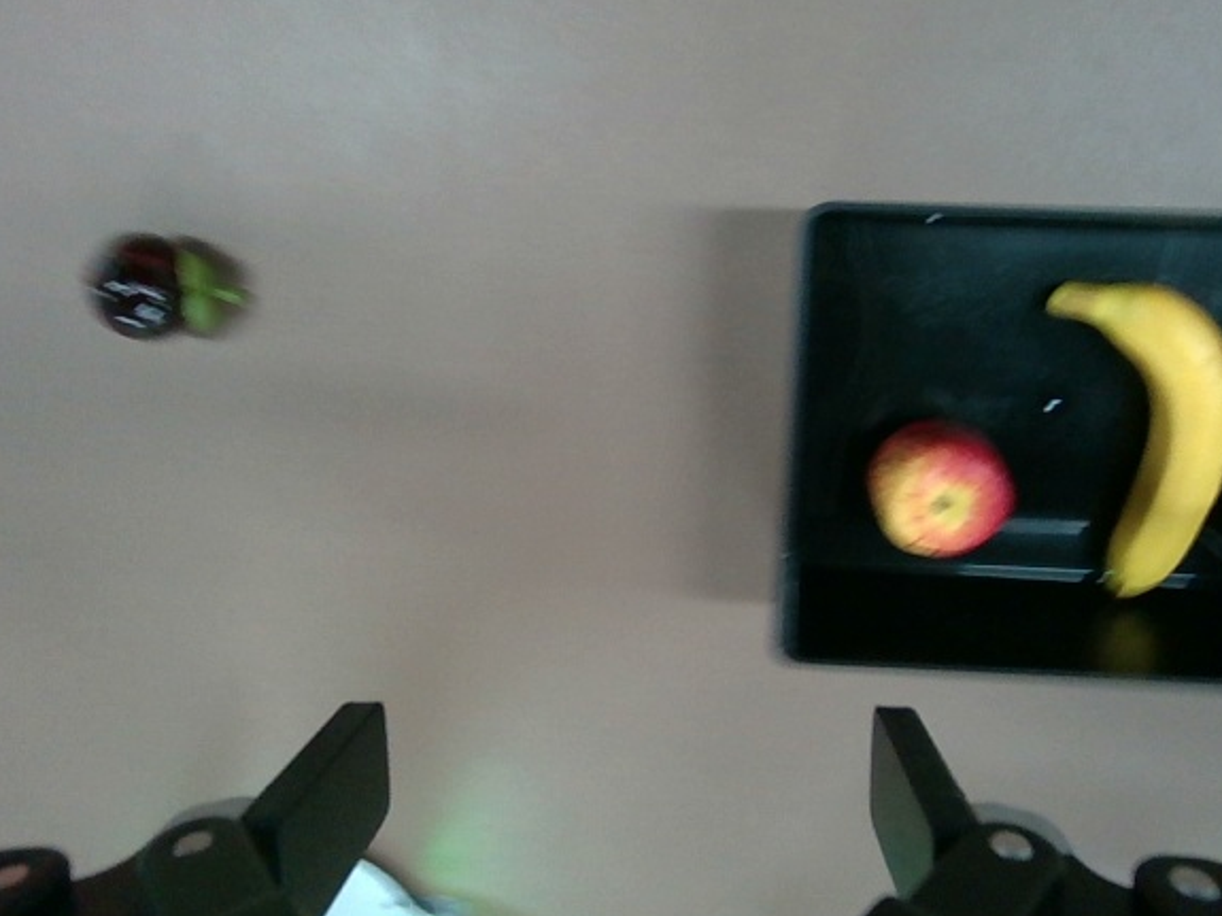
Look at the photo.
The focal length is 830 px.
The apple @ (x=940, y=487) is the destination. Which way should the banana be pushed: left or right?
left
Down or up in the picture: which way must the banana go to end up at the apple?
down
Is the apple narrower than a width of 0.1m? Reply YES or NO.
YES
